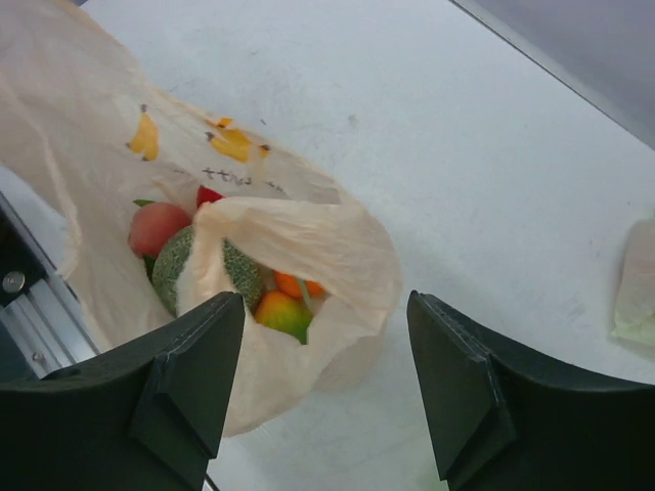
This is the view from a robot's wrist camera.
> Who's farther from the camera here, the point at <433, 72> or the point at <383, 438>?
It would be the point at <433, 72>.
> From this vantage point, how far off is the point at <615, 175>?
About 529 mm.
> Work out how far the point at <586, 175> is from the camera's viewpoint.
It's roughly 532 mm from the lens.
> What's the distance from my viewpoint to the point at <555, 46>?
Its depth is about 578 mm.
